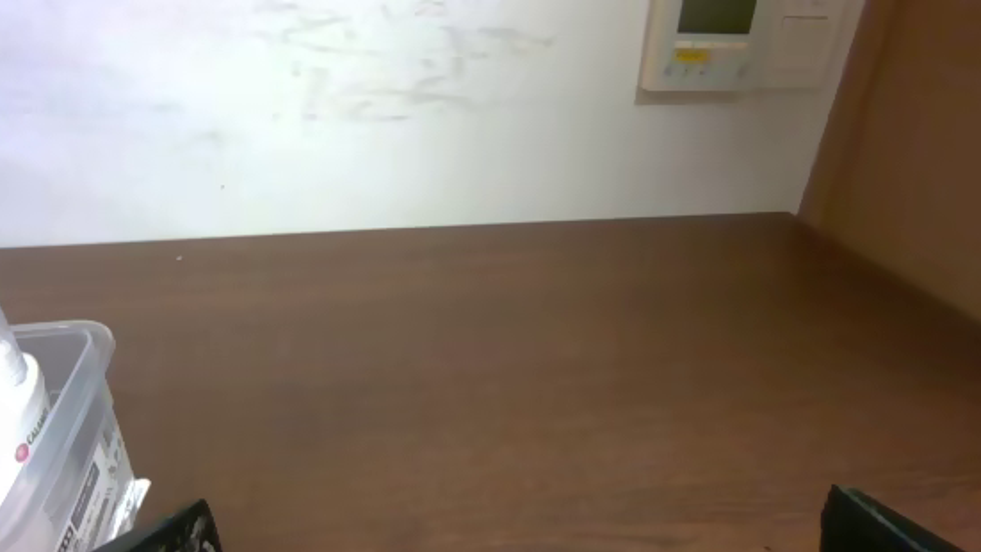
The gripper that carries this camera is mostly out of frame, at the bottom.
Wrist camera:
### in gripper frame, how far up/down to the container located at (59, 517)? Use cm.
down 7.8 cm

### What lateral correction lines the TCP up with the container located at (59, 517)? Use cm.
left 15.6 cm

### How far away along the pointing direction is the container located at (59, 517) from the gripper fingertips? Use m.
0.083 m

